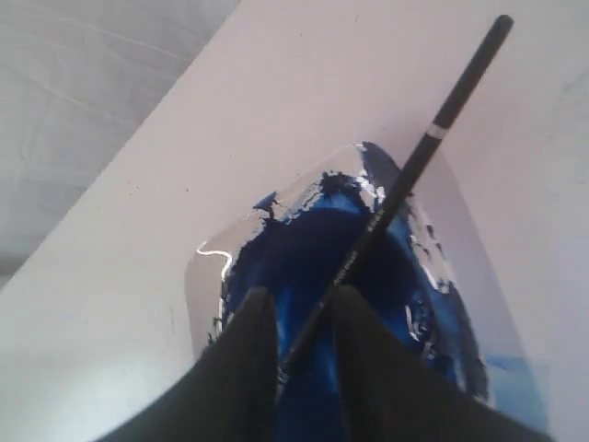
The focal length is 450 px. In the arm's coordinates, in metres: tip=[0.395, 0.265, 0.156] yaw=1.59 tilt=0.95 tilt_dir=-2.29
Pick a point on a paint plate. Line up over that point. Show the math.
Paint plate: at (287, 248)
Going straight down, the gripper lands at: (514, 320)
Error right in the picture ≈ -0.155 m
Error up in the picture ≈ 0.046 m
Picture right, in the arm's axes = (cos(yaw), sin(yaw)) = (cos(1.59), sin(1.59)) = (-0.019, 1.000)
Picture up, in the arm's axes = (-sin(yaw), cos(yaw)) = (-1.000, -0.019)
Move = error right * picture right + error up * picture up = -0.155 * (-0.019, 1.000) + 0.046 * (-1.000, -0.019) = (-0.043, -0.156) m
Target = tip + move = (0.395, 0.265) + (-0.043, -0.156) = (0.352, 0.109) m
Length of the move = sqrt((-0.043)^2 + (-0.156)^2) = 0.162 m
Already lined up (within 0.02 m)? 0.162 >= 0.02, so no
